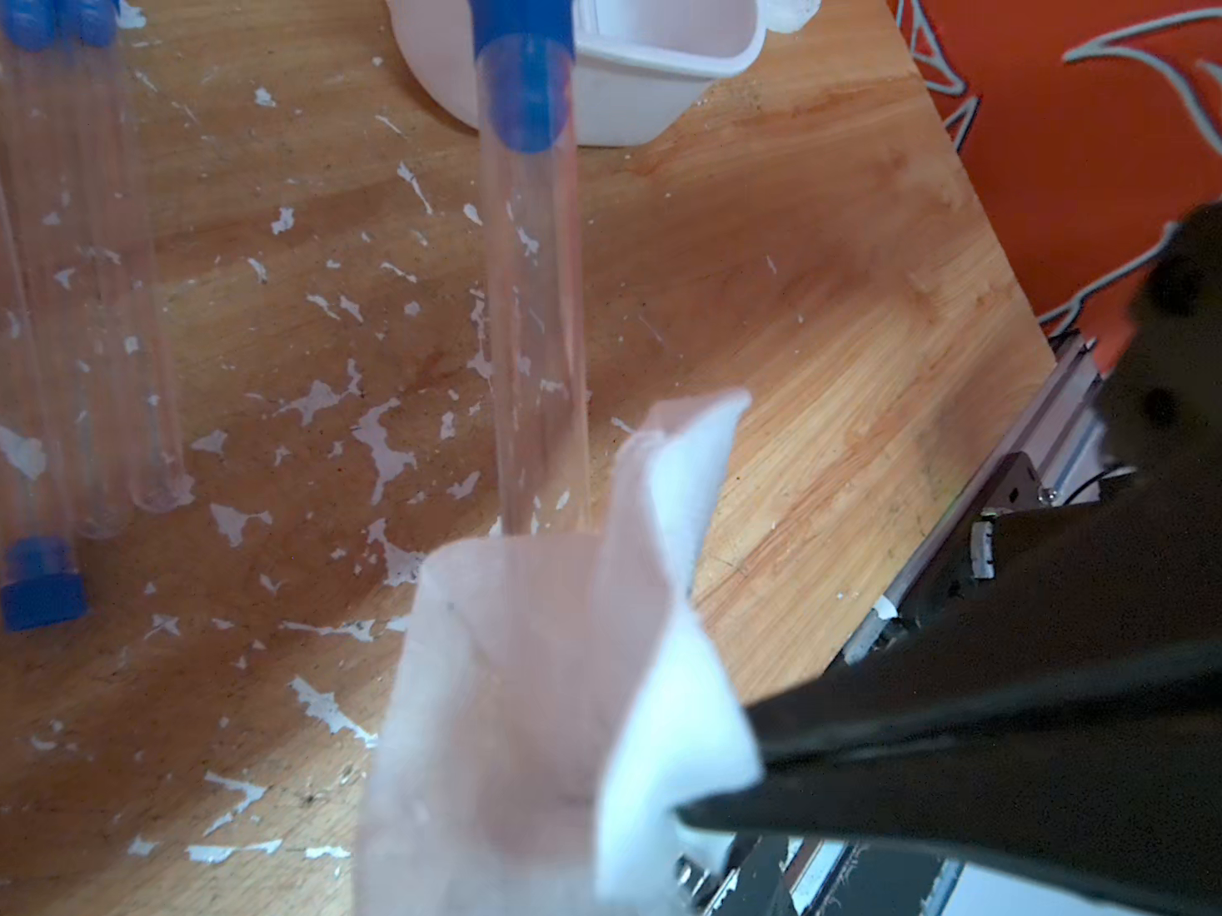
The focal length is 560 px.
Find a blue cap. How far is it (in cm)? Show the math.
Location: (43, 601)
Opposite edges: (29, 537), (49, 625)
Apparent span = √((49 − 29)² + (625 − 537)²) = 90 px
Real span ≈ 2.4 cm
Distance = focal length × real span ÷ apparent span = 560 × 2.4 ÷ 90 = 14.9 cm
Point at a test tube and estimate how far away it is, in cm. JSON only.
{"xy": [16, 442], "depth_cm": 15.1}
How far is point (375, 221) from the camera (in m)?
0.21
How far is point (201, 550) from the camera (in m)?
0.17
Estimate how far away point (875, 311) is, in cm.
36.6
